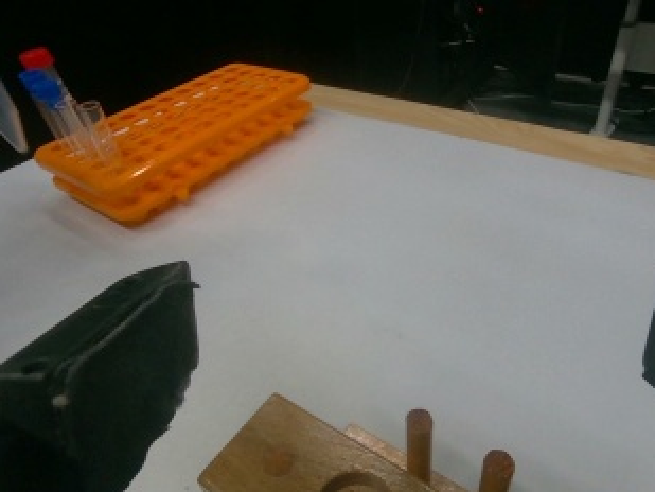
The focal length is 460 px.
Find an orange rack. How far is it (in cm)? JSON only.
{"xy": [206, 121], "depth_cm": 42.0}
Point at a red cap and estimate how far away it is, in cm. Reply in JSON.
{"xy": [37, 58], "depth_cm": 35.6}
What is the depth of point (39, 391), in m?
0.05
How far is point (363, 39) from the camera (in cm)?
154.0
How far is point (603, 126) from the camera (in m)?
1.60
